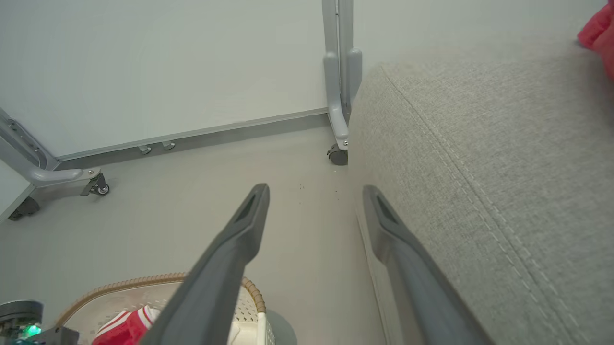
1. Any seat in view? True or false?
True.
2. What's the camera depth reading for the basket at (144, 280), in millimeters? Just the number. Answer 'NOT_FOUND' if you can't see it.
317
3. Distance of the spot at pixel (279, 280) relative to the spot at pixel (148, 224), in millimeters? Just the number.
391
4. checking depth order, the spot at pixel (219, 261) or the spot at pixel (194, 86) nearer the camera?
spot at pixel (219, 261)
